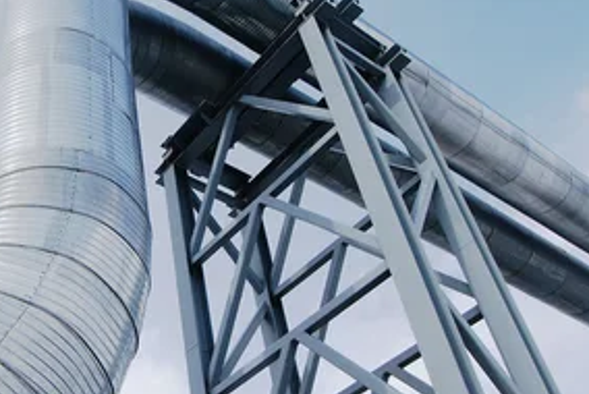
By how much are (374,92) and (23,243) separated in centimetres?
330

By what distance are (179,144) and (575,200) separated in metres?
4.92

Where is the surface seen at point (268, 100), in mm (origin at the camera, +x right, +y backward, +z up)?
(-220, -5750, 760)

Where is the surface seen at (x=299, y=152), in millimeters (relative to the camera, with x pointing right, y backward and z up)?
(27, -6282, 381)

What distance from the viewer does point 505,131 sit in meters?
8.28

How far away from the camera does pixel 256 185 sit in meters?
6.41

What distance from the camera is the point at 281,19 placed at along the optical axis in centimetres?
691

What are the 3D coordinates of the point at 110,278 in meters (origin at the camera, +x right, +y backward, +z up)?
(-0.82, -3.09, -0.36)

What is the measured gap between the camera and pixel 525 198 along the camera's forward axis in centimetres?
863

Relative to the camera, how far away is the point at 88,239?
10.3ft

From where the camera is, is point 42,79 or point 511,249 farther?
point 511,249

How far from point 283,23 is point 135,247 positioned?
4079 mm

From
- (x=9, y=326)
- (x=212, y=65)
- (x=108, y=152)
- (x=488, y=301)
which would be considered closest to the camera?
(x=9, y=326)

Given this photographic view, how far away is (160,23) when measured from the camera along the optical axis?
6.69 metres

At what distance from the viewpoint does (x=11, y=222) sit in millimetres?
3053

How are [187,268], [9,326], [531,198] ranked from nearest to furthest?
[9,326], [187,268], [531,198]

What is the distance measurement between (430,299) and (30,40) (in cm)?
272

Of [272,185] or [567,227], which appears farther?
[567,227]

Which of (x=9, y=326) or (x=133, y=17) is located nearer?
(x=9, y=326)

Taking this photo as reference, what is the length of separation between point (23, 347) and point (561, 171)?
7466mm

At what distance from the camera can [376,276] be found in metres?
4.36

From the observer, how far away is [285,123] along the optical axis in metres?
7.36

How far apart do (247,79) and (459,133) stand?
2.89 m
